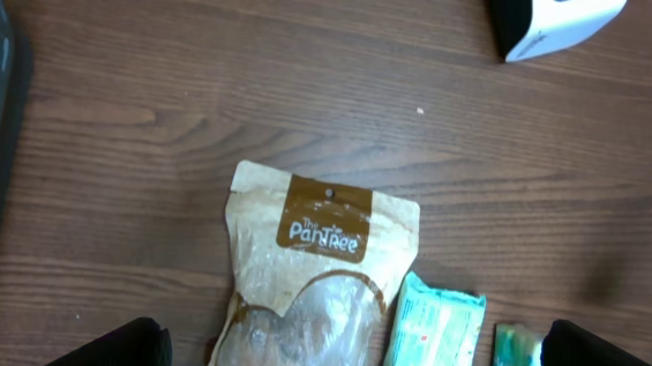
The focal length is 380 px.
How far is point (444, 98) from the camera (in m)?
0.334
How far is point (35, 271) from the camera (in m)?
0.279
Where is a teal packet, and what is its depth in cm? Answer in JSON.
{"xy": [428, 361], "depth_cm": 30.7}
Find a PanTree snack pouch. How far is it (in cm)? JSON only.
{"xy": [323, 236], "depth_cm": 28.6}
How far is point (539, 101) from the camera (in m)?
0.350
